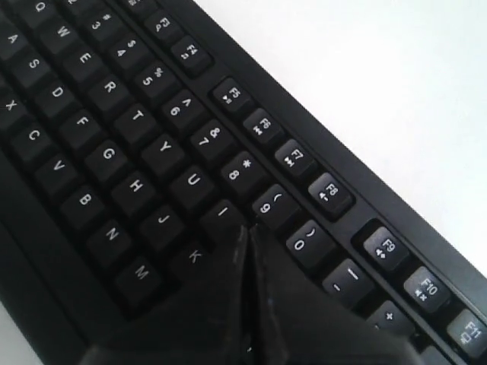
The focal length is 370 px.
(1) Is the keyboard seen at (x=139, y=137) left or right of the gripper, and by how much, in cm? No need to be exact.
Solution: left by 4
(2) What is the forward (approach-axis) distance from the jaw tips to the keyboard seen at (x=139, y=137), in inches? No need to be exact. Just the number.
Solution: 2
